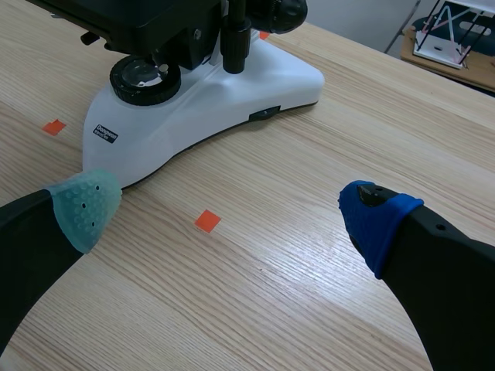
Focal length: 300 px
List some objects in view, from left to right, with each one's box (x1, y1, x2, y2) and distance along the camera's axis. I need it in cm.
white and black microscope: [29, 0, 324, 188]; 30.6 cm
orange tape square: [42, 119, 67, 136]; 33.9 cm
white plastic stand: [83, 35, 324, 188]; 27.1 cm
orange tape square: [195, 210, 221, 233]; 30.0 cm

